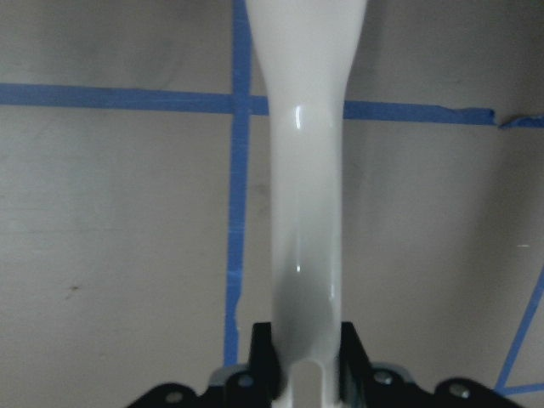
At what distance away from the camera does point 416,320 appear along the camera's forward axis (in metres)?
0.293

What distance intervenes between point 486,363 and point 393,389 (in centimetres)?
27.8

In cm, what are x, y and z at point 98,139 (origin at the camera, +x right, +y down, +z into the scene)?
(-9.1, -3.1, 19.9)

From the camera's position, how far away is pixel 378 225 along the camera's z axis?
0.253 m

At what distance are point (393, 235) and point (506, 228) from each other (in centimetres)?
8.6

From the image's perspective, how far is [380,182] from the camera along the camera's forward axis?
0.241 meters

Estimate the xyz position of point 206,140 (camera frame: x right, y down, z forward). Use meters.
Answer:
(-0.038, -0.032, 0.210)

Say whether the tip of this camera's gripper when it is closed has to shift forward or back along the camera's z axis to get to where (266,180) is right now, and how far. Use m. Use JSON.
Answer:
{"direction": "forward", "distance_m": 0.066}

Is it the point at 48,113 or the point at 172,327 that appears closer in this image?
the point at 48,113

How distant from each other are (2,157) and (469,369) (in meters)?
0.365

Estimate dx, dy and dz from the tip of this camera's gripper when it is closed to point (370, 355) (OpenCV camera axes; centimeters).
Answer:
(6.0, 5.8, 13.9)

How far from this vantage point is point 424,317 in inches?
11.58

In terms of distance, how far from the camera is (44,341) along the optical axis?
239 mm

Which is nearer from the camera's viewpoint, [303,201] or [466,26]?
[303,201]

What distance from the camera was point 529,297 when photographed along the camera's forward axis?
1.010 ft

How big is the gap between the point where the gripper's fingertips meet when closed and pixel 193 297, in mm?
108

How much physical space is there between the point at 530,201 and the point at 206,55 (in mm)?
235

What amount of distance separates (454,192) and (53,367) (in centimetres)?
28.0

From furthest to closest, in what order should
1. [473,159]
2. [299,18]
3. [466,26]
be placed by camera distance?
[473,159], [466,26], [299,18]

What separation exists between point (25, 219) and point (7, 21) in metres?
0.097

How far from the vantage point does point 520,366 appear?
34.1 cm

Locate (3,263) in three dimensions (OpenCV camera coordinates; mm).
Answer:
(-150, 34, 214)

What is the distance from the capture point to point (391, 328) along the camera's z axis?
0.292 m

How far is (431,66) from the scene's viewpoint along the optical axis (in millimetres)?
218

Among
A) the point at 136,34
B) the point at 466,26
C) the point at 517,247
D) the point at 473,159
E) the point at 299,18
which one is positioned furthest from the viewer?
the point at 517,247

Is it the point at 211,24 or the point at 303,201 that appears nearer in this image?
the point at 303,201

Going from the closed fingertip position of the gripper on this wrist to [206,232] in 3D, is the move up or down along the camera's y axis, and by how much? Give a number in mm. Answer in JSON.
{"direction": "up", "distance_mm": 42}
